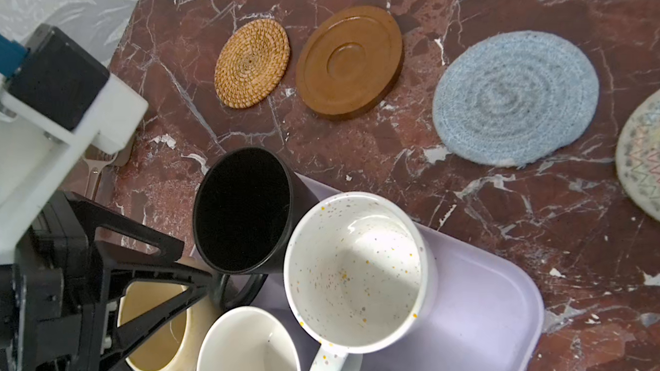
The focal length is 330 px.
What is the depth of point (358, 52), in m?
0.332
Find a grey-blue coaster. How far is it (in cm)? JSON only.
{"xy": [517, 91], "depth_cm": 25.9}
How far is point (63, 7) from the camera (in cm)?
53.8
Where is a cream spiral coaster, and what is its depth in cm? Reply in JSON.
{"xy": [253, 57], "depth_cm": 39.9}
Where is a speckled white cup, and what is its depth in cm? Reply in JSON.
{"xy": [359, 257], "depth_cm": 28.8}
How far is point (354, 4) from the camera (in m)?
0.353
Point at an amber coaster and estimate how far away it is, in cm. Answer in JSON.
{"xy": [352, 55], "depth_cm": 33.4}
